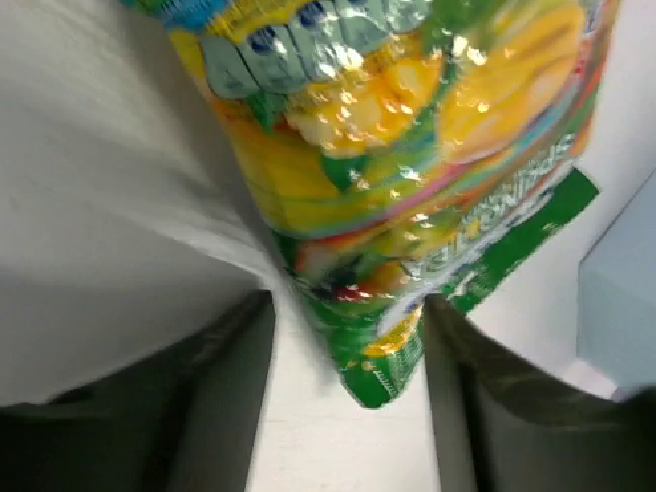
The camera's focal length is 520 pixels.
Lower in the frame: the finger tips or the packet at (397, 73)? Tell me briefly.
The finger tips are lower in the frame.

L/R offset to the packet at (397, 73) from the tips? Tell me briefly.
For the packet at (397, 73): 1.2 centimeters to the right.

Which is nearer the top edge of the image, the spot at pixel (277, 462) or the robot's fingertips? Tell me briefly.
The robot's fingertips are nearer the top of the image than the spot at pixel (277, 462).

